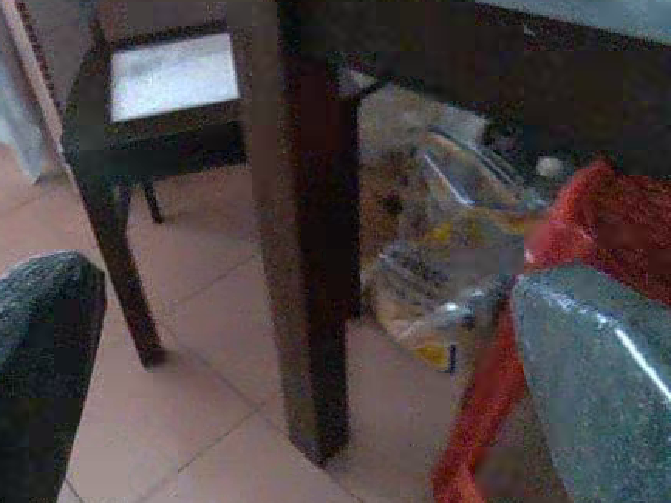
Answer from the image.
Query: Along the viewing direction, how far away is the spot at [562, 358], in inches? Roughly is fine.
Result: 3 inches
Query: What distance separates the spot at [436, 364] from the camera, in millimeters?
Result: 992 millimeters
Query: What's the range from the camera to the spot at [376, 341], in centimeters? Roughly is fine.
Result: 105 centimeters
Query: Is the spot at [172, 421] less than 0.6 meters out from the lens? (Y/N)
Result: N
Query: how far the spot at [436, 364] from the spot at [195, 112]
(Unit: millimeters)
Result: 525 millimeters
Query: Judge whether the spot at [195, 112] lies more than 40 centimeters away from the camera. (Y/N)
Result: Y
